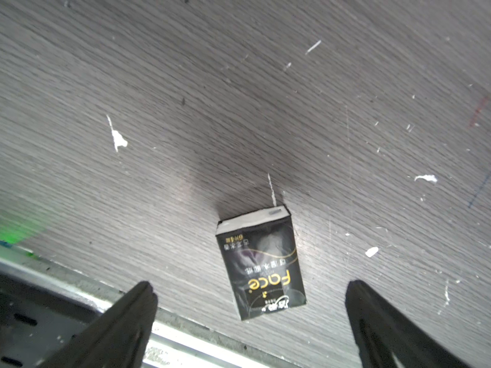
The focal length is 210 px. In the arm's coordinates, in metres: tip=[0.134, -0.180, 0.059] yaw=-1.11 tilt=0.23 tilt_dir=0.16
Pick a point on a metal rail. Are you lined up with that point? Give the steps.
Metal rail: pixel (52, 267)
Spot straight below the gripper: (242, 256)
Gap right in the picture ≈ -0.134 m
Gap up in the picture ≈ -0.021 m
Picture right, in the arm's axes = (cos(yaw), sin(yaw)) = (cos(-1.11), sin(-1.11)) = (0.445, -0.896)
Picture up, in the arm's axes = (-sin(yaw), cos(yaw)) = (0.896, 0.445)
Move = gap right × picture right + gap up × picture up = -0.134 × (0.445, -0.896) + (-0.021) × (0.896, 0.445) = (-0.078, 0.111) m
Target = tip + move = (0.134, -0.180) + (-0.078, 0.111) = (0.056, -0.069) m
Distance to move = √((-0.078)² + 0.111²) = 0.136 m
Lined up (within 0.02 m)? 0.136 ≥ 0.02, so no
